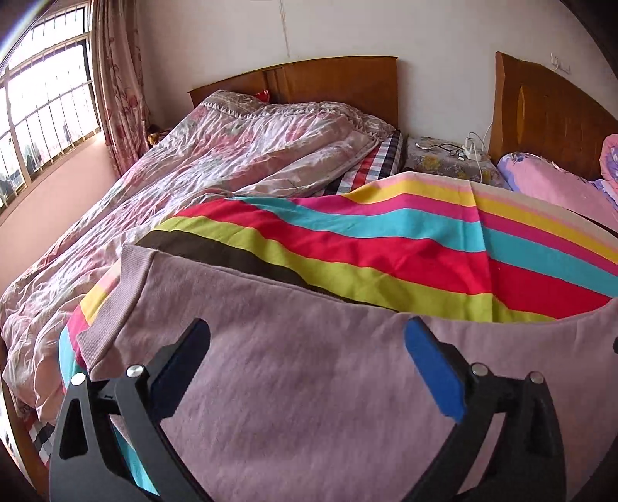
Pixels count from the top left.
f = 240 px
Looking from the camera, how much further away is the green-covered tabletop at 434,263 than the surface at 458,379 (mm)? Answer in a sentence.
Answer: I don't see the green-covered tabletop anywhere in the frame.
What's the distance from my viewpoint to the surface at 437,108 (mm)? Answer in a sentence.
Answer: The depth is 1035 mm.
